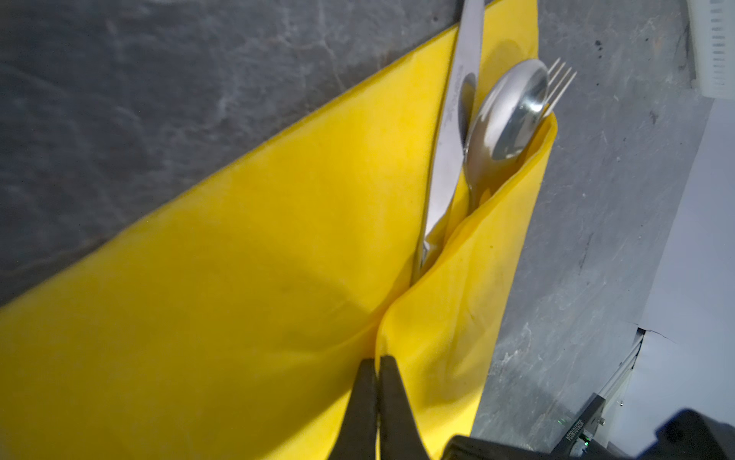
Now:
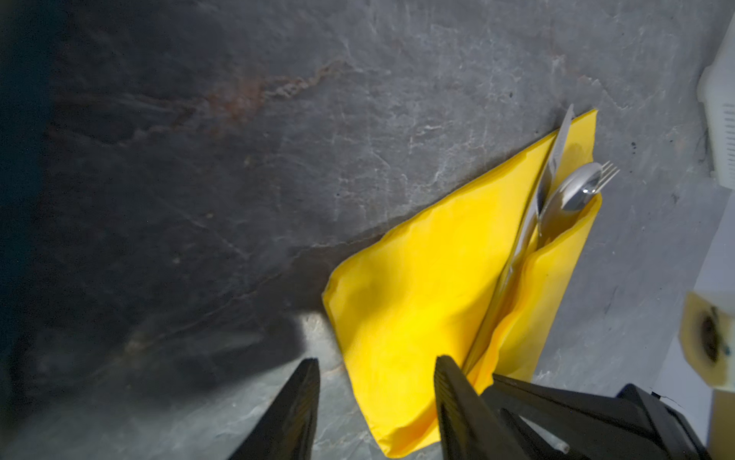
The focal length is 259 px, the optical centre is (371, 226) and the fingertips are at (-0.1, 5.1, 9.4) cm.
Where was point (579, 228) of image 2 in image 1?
[529, 170]
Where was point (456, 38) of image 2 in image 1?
out of view
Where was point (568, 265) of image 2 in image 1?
[519, 223]
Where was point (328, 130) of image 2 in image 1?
out of view
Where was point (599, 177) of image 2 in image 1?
[543, 82]
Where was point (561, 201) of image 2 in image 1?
[489, 130]
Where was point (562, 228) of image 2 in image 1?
[505, 175]
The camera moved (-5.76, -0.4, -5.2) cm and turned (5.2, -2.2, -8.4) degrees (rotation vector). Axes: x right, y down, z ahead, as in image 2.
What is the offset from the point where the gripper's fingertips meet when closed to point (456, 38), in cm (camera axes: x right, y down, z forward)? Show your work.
Match in image 1: out of view, so can't triangulate
Depth: about 10.4 cm
Right of the camera: about 3.4 cm
Down from the camera: about -7.1 cm
From the fingertips = (right, down, depth) - fingertips = (3.4, -7.1, 10.4) - (-0.1, 5.1, 9.4) = (3.5, -12.2, 1.0) cm
Between the fingers? no
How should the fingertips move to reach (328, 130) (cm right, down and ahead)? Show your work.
Match in image 1: out of view, so can't triangulate
Depth: about 8.9 cm
Right of the camera: about -1.5 cm
Down from the camera: about -3.1 cm
From the fingertips = (right, down, depth) - fingertips = (-1.5, -3.1, 8.9) - (-0.1, 5.1, 9.4) = (-1.4, -8.2, -0.5) cm
Between the fingers? no
